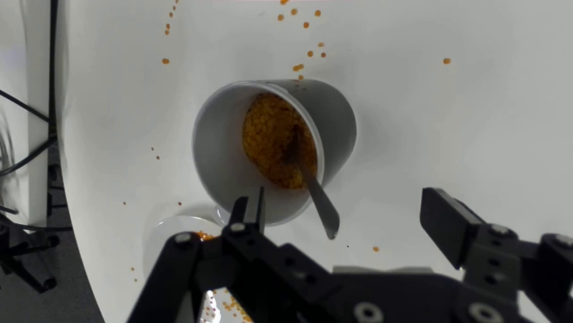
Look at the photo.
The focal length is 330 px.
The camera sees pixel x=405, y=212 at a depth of 26.2 cm.
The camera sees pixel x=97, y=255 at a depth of 44.7 cm.
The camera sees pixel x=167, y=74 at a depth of 31.6 cm.
